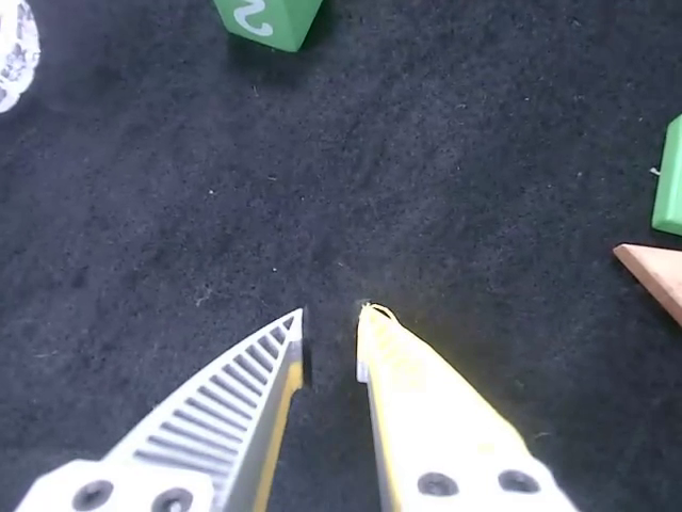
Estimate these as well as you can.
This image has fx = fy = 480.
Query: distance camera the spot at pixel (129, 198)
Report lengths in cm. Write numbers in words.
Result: sixteen centimetres
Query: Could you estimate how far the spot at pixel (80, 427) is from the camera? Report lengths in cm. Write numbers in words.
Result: fourteen centimetres
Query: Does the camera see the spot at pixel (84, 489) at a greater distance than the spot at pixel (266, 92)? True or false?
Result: false
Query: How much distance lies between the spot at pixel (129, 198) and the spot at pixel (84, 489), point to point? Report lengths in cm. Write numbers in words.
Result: ten centimetres
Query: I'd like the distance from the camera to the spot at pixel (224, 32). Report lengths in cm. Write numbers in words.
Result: seventeen centimetres
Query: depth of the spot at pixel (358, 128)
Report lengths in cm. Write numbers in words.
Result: fifteen centimetres
